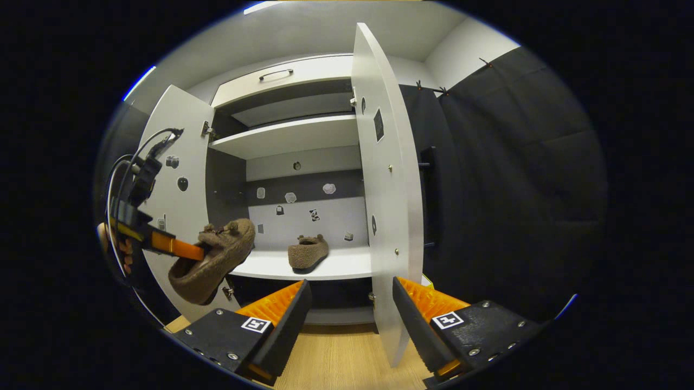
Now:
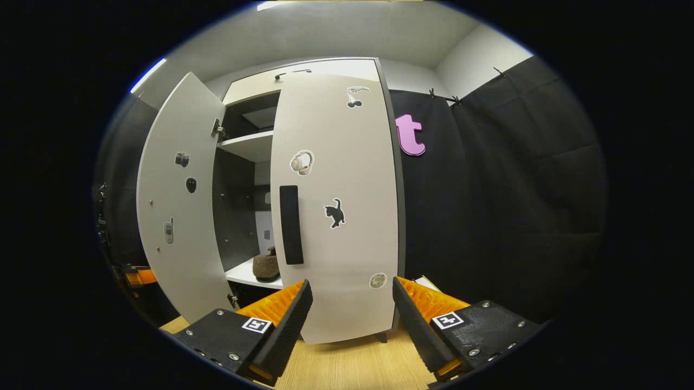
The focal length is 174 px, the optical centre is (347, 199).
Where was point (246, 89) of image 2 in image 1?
[234, 91]
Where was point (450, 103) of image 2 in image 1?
[437, 94]
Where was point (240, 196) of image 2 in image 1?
[233, 193]
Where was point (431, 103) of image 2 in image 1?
[419, 94]
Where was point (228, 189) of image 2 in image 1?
[220, 186]
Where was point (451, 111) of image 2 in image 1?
[439, 102]
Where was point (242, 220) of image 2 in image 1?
[236, 215]
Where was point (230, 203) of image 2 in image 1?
[222, 199]
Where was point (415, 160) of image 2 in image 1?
hidden
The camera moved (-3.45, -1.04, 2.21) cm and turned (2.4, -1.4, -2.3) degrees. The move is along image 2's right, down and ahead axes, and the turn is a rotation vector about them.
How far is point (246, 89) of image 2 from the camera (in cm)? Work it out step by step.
In image 1: (234, 91)
Lens distortion: too large to triangulate
Estimated depth ≈ 41.8 cm
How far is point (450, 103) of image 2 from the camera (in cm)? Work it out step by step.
In image 1: (437, 94)
Lens distortion: too large to triangulate
Estimated depth ≈ 99.7 cm
